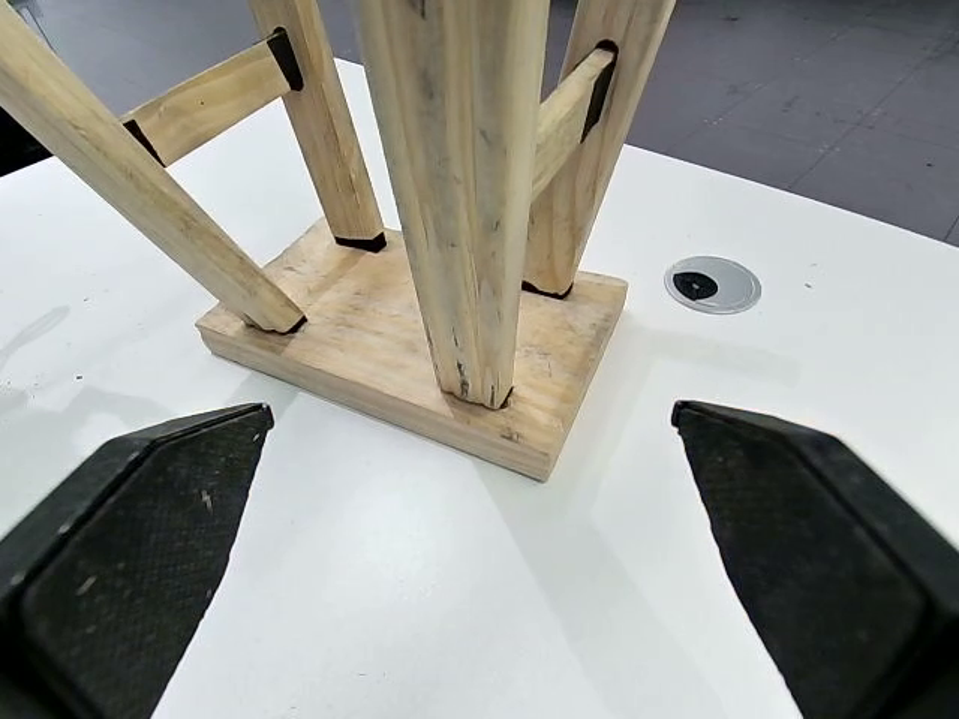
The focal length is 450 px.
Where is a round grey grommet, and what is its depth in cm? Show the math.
Position in the image: (712, 283)
Endpoints: (667, 285), (758, 285)
Apparent size = 758 − 667 = 91 px
True size ≈ 5.8 cm
Distance from the camera = focal length × true size ÷ apparent size = 450 × 5.8 ÷ 91 = 28.7 cm
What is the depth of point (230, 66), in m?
0.219
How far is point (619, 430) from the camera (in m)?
0.241
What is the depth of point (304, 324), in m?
0.276
